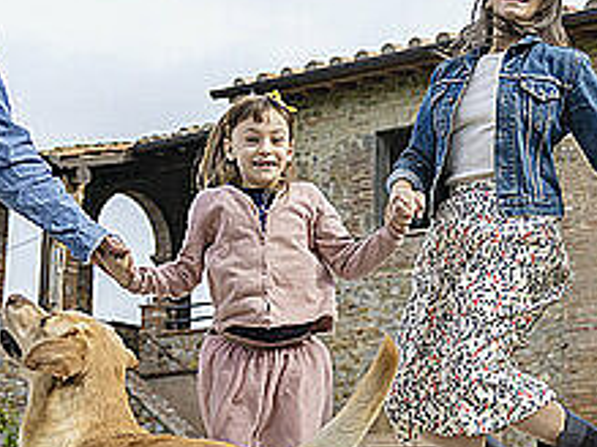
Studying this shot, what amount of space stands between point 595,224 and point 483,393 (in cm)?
967

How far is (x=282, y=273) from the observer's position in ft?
15.3

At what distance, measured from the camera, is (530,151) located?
170 inches

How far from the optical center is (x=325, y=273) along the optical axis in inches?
189

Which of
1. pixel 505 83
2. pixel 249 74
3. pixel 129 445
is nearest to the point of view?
pixel 129 445

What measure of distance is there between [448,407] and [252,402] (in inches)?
30.4

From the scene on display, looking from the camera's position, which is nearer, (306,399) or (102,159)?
(306,399)

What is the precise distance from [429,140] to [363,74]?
1207cm

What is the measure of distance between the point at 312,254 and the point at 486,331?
835 mm

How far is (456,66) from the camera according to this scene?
4575 millimetres

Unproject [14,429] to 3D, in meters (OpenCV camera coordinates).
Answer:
(-2.81, 2.05, 14.10)

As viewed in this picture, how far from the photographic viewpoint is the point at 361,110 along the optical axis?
16.8 metres

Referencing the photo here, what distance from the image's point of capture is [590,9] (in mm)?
13887

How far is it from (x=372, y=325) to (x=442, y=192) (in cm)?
1228

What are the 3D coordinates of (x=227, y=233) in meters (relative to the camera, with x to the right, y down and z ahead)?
(-0.24, 0.03, 4.75)

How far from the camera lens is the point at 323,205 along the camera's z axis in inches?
192

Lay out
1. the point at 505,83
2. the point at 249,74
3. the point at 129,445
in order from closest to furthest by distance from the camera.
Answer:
1. the point at 129,445
2. the point at 505,83
3. the point at 249,74

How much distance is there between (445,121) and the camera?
447 cm

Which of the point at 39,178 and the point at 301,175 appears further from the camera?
the point at 301,175

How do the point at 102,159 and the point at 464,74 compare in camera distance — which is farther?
the point at 102,159

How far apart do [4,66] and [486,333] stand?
6.11 ft

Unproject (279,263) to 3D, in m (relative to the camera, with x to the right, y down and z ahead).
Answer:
(-0.06, 0.13, 4.66)

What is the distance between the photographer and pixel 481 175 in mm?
4327
